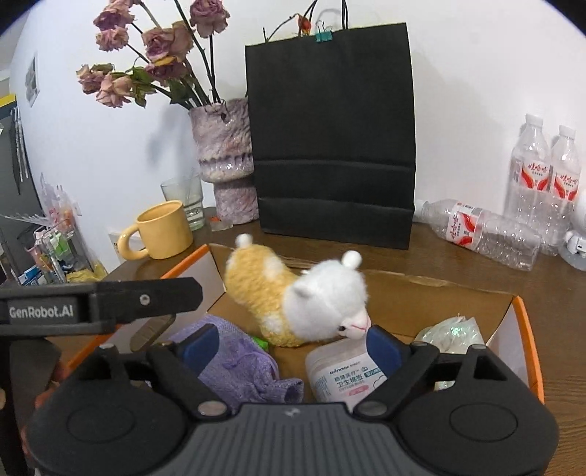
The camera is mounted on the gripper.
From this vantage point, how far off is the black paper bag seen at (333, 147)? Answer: 359 millimetres
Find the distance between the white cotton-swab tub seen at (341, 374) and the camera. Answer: 177 millimetres
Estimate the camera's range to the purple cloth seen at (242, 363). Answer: 193 millimetres
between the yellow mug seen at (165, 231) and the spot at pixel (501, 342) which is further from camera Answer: the yellow mug seen at (165, 231)
